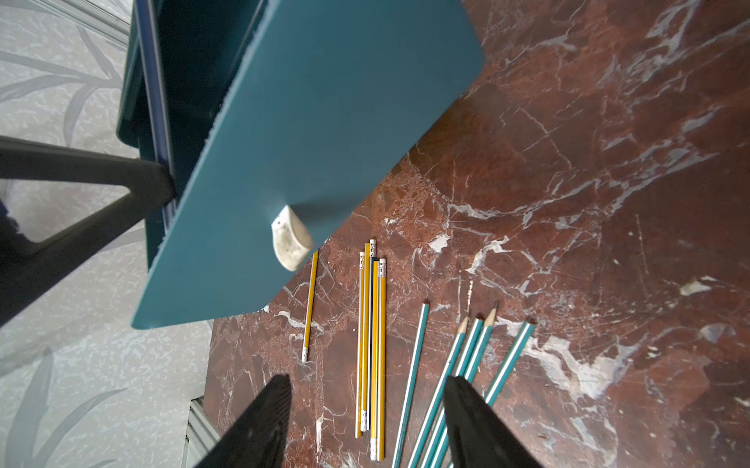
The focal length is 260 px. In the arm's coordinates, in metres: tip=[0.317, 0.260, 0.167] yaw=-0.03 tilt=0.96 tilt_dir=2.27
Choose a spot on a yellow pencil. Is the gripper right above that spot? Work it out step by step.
Yellow pencil: at (311, 289)
Spot straight below the gripper: (504, 335)
Error right in the image ≈ -0.244 m
Error up in the image ≈ 0.032 m
Image right, in the arm's axes = (cos(yaw), sin(yaw)) = (cos(-0.03), sin(-0.03)) = (1.000, -0.030)
Image up, in the arm's axes = (-sin(yaw), cos(yaw)) = (0.030, 1.000)
Move = error right * image right + error up * image up = -0.244 * (1.000, -0.030) + 0.032 * (0.030, 1.000) = (-0.243, 0.039) m
New position = tip + move = (0.317, 0.260) + (-0.243, 0.039) = (0.074, 0.299) m
Length of the move = sqrt((-0.243)^2 + 0.039^2) = 0.246 m
Lined up (within 0.02 m)? 0.246 >= 0.02, so no
